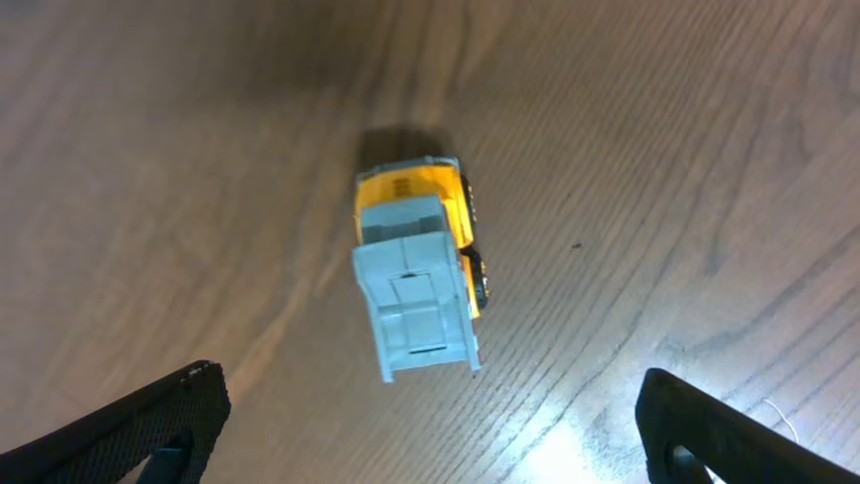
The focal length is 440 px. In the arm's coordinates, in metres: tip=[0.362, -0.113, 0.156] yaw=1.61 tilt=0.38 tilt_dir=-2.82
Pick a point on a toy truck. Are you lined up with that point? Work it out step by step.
Toy truck: pixel (418, 284)
Where the gripper would land: (452, 304)
Offset right in the picture ≈ -0.015 m
Offset up in the picture ≈ 0.010 m
Picture right, in the arm's axes = (cos(yaw), sin(yaw)) = (cos(1.61), sin(1.61)) = (-0.039, 0.999)
Picture up, in the arm's axes = (-sin(yaw), cos(yaw)) = (-0.999, -0.039)
Move = offset right × picture right + offset up × picture up = -0.015 × (-0.039, 0.999) + 0.010 × (-0.999, -0.039) = (-0.009, -0.015) m
New position = tip + move = (0.362, -0.113) + (-0.009, -0.015) = (0.353, -0.128) m
Length of the move = √((-0.009)² + (-0.015)²) = 0.017 m
Lined up (within 0.02 m)? 0.017 < 0.02, so yes
